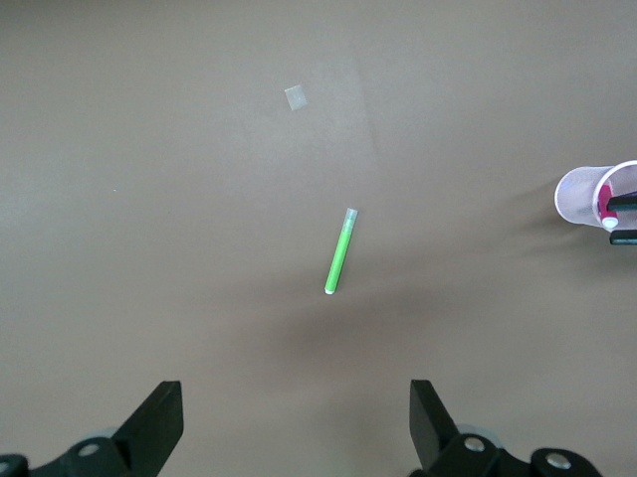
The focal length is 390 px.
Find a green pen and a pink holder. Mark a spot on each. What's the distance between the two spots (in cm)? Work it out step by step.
Green pen: pixel (340, 252), depth ≈ 56.7 cm
Pink holder: pixel (581, 194), depth ≈ 49.2 cm
Offset in the image plane ≈ 31.6 cm
Depth offset = 56.7 - 49.2 = 7.5 cm
Distance = √(offset in the image plane² + depth offset²) = √(31.6² + 7.5²) = 32.5 cm
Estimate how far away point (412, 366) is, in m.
0.600
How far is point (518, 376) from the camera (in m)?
0.596
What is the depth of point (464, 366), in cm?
59.7
